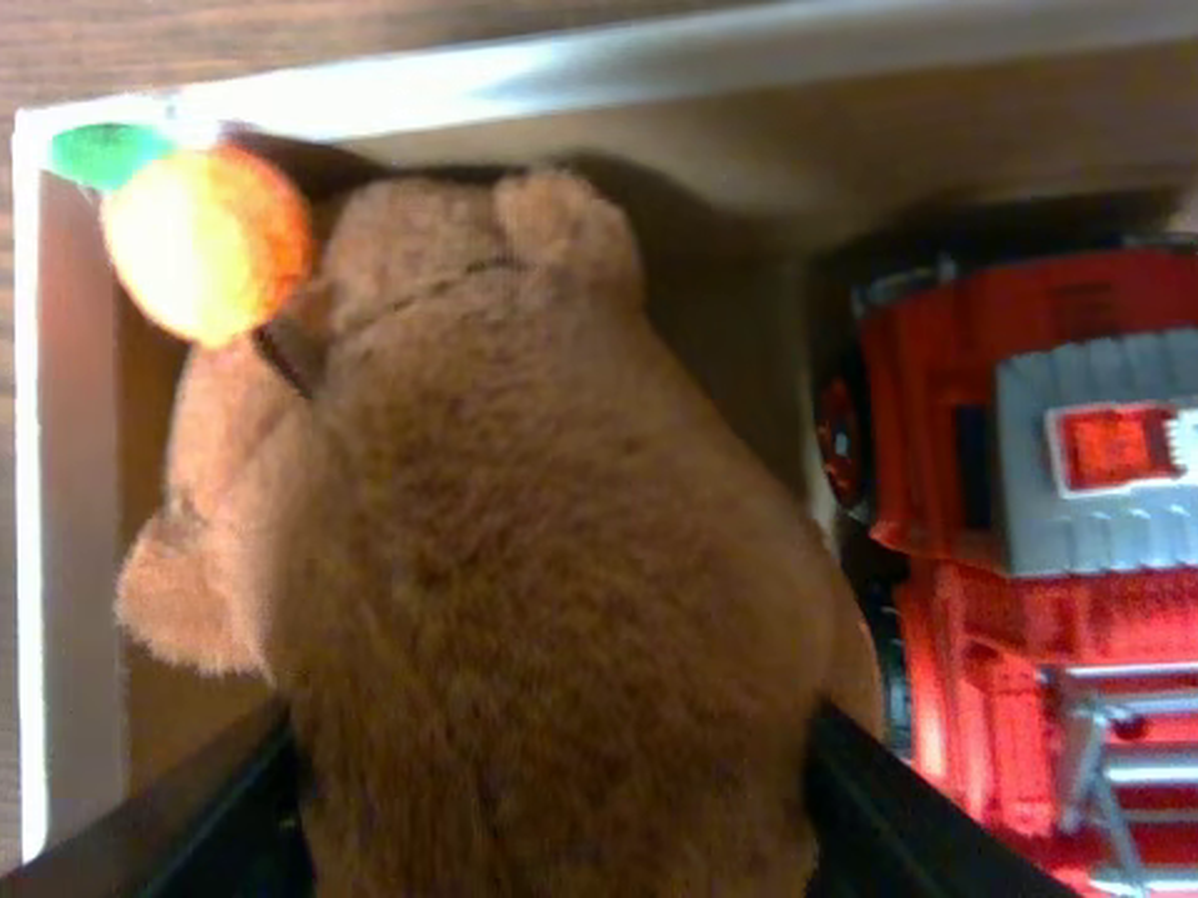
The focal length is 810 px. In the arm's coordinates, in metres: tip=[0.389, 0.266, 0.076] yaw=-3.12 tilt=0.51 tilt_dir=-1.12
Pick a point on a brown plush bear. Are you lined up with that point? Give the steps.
Brown plush bear: at (502, 550)
Where the gripper would land: (542, 742)
Offset right in the image ≈ 0.001 m
Offset up in the image ≈ 0.024 m
Image right, in the arm's axes = (cos(yaw), sin(yaw)) = (cos(-3.12), sin(-3.12)) = (-1.000, -0.022)
Image up, in the arm's axes = (-sin(yaw), cos(yaw)) = (0.022, -1.000)
Move = offset right · image right + offset up · image up = 0.001 · (-1.000, -0.022) + 0.024 · (0.022, -1.000) = (0.000, -0.024) m
New position = tip + move = (0.389, 0.266) + (0.000, -0.024) = (0.389, 0.242) m
Length of the move = √(0.000² + (-0.024)²) = 0.024 m
Lined up (within 0.02 m)? 0.024 ≥ 0.02, so no
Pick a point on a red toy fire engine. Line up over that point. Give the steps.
Red toy fire engine: at (1101, 577)
Where the gripper would land: (542, 742)
Offset right in the image ≈ 0.068 m
Offset up in the image ≈ 0.019 m
Image right, in the arm's axes = (cos(yaw), sin(yaw)) = (cos(-3.12), sin(-3.12)) = (-1.000, -0.022)
Image up, in the arm's axes = (-sin(yaw), cos(yaw)) = (0.022, -1.000)
Move = offset right · image right + offset up · image up = 0.068 · (-1.000, -0.022) + 0.019 · (0.022, -1.000) = (-0.068, -0.020) m
New position = tip + move = (0.389, 0.266) + (-0.068, -0.020) = (0.321, 0.246) m
Length of the move = √((-0.068)² + (-0.020)²) = 0.071 m
Lined up to begin with (within 0.02 m)? 0.071 ≥ 0.02, so no
